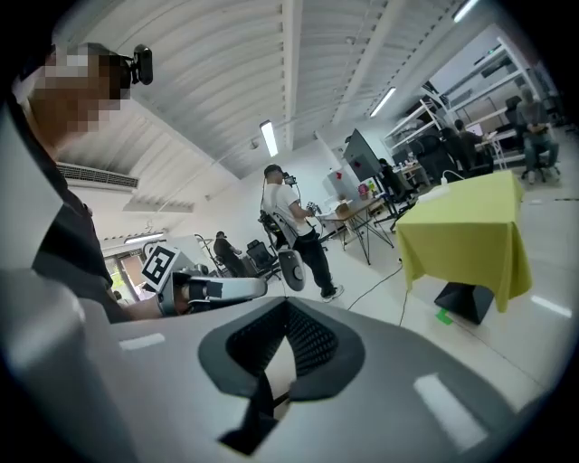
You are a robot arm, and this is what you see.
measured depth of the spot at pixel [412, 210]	0.66 metres
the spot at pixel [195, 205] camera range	3.63 metres
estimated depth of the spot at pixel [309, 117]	2.65 metres
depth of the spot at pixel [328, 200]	2.72 metres
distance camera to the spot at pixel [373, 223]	2.63 metres
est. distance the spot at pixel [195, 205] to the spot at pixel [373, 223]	4.73 metres
